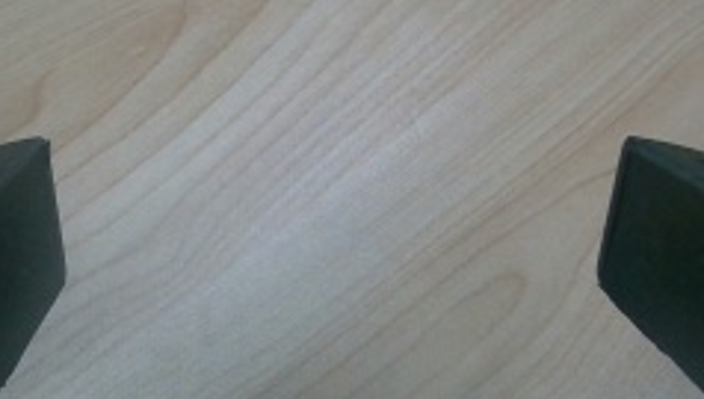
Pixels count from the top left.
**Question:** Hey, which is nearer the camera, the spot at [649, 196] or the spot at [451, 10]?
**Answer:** spot at [649, 196]

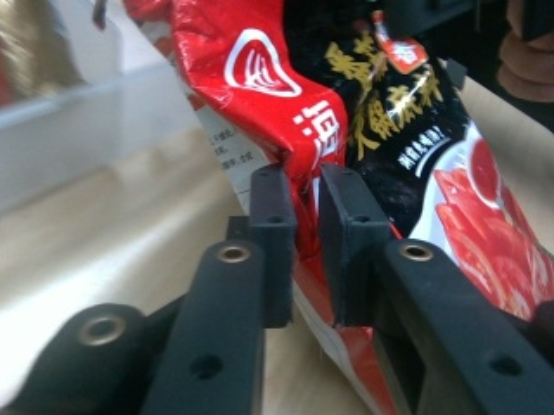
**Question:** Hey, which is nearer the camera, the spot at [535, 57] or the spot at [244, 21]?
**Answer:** spot at [244, 21]

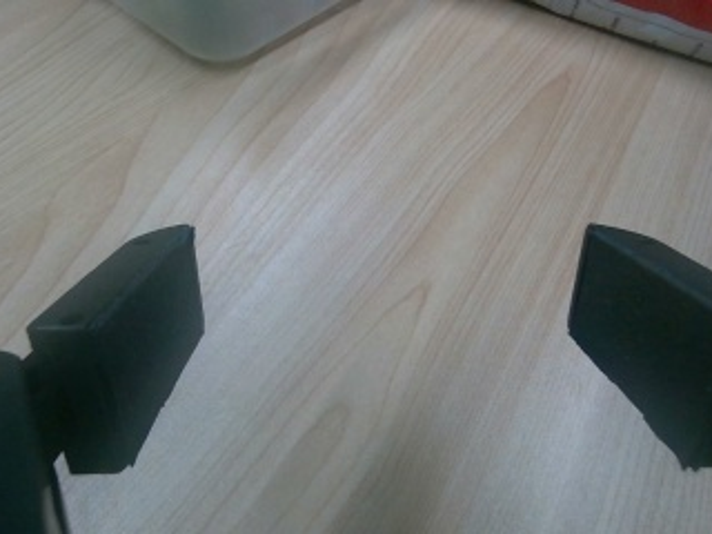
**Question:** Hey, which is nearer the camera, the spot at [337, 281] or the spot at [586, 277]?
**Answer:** spot at [586, 277]

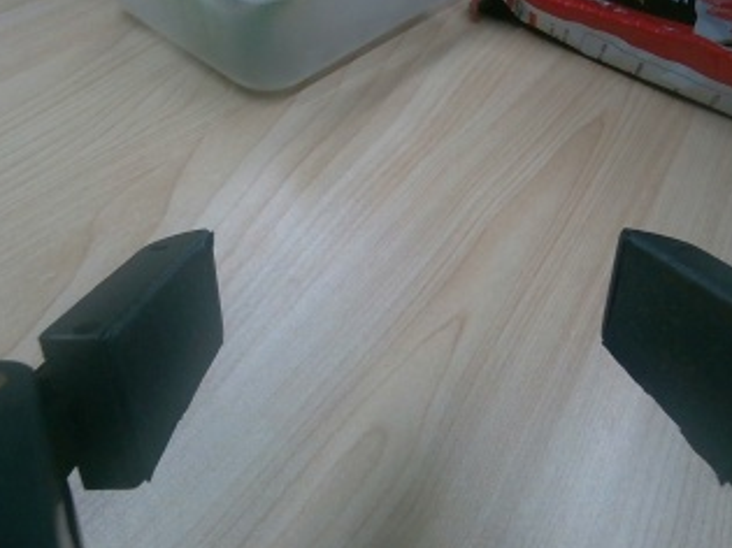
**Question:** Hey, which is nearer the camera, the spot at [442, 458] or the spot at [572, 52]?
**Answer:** spot at [442, 458]

